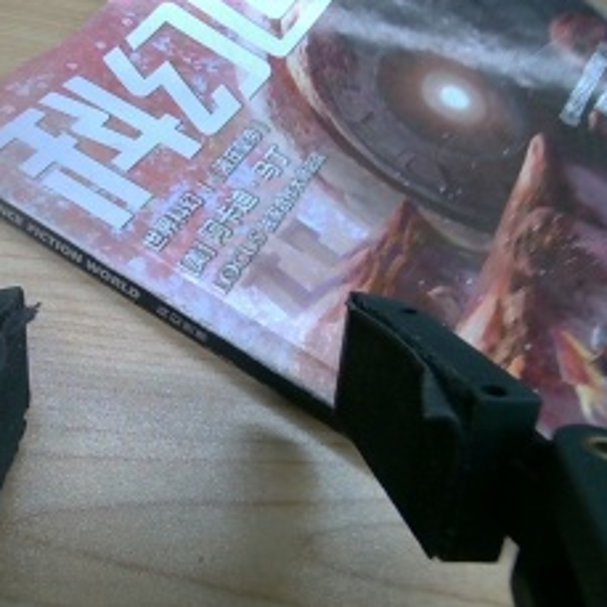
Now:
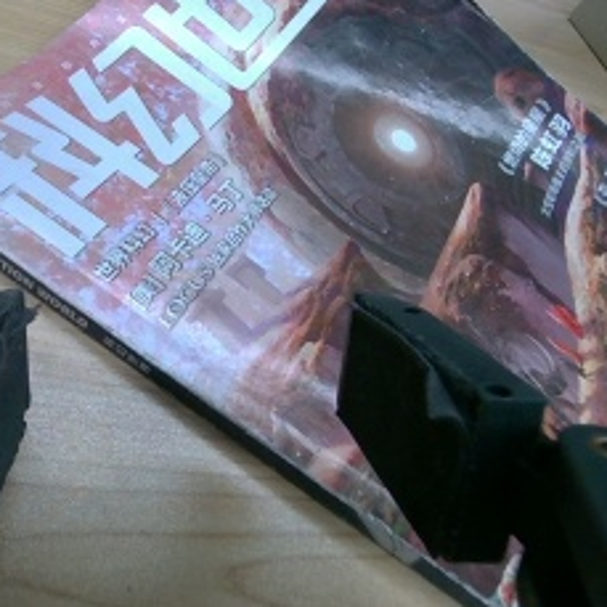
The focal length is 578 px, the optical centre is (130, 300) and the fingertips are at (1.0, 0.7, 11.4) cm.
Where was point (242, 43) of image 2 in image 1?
[277, 11]
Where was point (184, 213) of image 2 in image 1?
[230, 181]
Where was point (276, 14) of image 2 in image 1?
out of view
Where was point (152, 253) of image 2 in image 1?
[200, 221]
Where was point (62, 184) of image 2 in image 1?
[104, 158]
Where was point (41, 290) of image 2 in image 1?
[90, 263]
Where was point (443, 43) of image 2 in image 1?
out of view
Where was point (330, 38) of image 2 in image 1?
out of view
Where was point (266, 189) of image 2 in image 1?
[313, 153]
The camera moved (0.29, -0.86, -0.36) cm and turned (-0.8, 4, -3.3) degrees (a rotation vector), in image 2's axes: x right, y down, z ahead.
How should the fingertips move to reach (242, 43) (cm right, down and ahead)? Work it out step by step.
Match in image 1: (277, 11)
Lens distortion: small
Corrected for the turn = (277, 11) rotated by (0.8, -4, 3.3) degrees = (252, 13)
Disparity in y = 13 − 43 = -30 px
Pixels from centre = 13 − 300 = -287 px
Depth = (focal length × move down − pixels from centre × move ahead) ÷ disparity = (578 × (-0.86) − (-287) × (-0.36)) ÷ (-30) = (-497.08 − 103.32) ÷ (-30) = -600.4 ÷ (-30) = 20.0 cm
Right of the camera = (x − centre x) × depth ÷ focal length = (242 − 130) × 20.0 ÷ 578 = 3.9 cm
Down from the camera = (y − centre y) × depth ÷ focal length = (43 − 300) × 20.0 ÷ 578 = -8.9 cm
Offset = (right, down, depth) − fingertips = (3.9, -8.9, 20.0) − (1.0, 0.7, 11.4) = (2.9, -9.6, 8.6) cm
If I closed now, would that point be between the fingertips? no
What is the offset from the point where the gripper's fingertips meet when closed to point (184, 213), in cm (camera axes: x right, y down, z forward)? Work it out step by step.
Match in image 1: (230, 181)
Lens distortion: small
Corrected for the turn = (230, 181) rotated by (0.8, -4, 3.3) degrees = (196, 179)
Disparity in y = 179 − 213 = -34 px
Pixels from centre = 179 − 300 = -121 px
Depth = (focal length × move down − pixels from centre × move ahead) ÷ disparity = (578 × (-0.86) − (-121) × (-0.36)) ÷ (-34) = (-497.08 − 43.56) ÷ (-34) = -540.64 ÷ (-34) = 15.9 cm
Right of the camera = (x − centre x) × depth ÷ focal length = (184 − 130) × 15.9 ÷ 578 = 1.5 cm
Down from the camera = (y − centre y) × depth ÷ focal length = (213 − 300) × 15.9 ÷ 578 = -2.4 cm
Offset = (right, down, depth) − fingertips = (1.5, -2.4, 15.9) − (1.0, 0.7, 11.4) = (0.5, -3.1, 4.5) cm
If I closed now, would that point be between the fingertips? no
